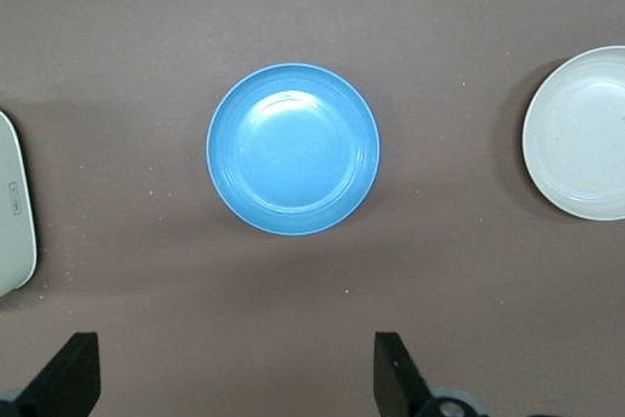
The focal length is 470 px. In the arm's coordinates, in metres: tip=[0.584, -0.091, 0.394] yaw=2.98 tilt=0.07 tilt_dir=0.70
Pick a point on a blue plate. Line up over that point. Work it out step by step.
Blue plate: pixel (292, 135)
Where the gripper would land: (274, 171)
Offset right in the image ≈ 0.021 m
Offset up in the image ≈ 0.043 m
Image right, in the arm's axes = (cos(yaw), sin(yaw)) = (cos(2.98), sin(2.98)) = (-0.987, 0.161)
Image up, in the arm's axes = (-sin(yaw), cos(yaw)) = (-0.161, -0.987)
Move = offset right × image right + offset up × image up = 0.021 × (-0.987, 0.161) + 0.043 × (-0.161, -0.987) = (-0.028, -0.039) m
Goal = tip + move = (0.584, -0.091) + (-0.028, -0.039) = (0.556, -0.130) m
Distance to move = √((-0.028)² + (-0.039)²) = 0.048 m
Already lined up (within 0.02 m)? 0.048 ≥ 0.02, so no
